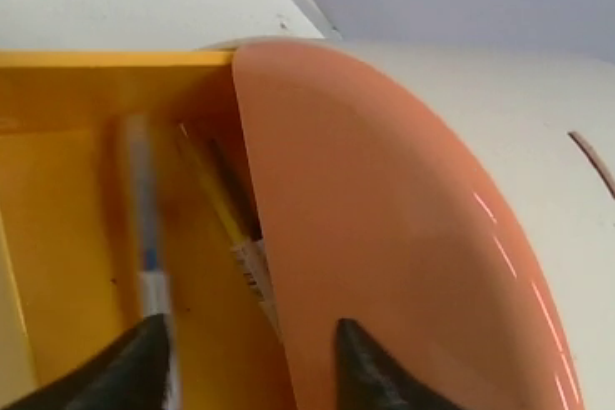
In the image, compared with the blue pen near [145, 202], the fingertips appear lower.
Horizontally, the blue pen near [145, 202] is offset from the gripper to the left.
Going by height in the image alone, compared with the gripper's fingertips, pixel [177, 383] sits lower.
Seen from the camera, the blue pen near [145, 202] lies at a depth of 0.242 m.
